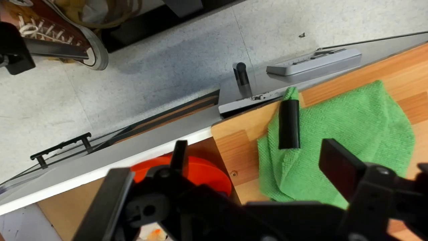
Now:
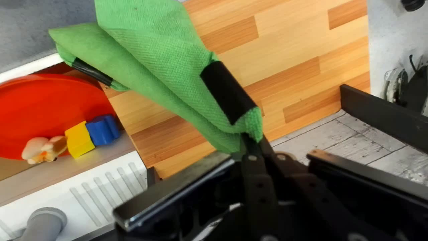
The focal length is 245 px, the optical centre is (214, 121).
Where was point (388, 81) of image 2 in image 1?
out of view
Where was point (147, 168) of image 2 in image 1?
out of view
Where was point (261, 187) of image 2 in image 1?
on the gripper
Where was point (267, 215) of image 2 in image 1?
on the gripper
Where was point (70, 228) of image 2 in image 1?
out of view
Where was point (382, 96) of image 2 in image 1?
out of view
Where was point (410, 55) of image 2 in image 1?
out of view
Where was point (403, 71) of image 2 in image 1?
out of view
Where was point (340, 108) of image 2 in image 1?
out of view
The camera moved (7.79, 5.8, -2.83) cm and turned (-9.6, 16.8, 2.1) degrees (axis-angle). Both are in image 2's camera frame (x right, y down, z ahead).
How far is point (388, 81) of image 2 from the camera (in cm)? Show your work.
Match in image 1: out of view, so can't triangulate
Depth by eye ≈ 112.8 cm
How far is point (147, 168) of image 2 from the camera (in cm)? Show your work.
Match in image 1: out of view, so can't triangulate
Depth by eye ≈ 38.3 cm
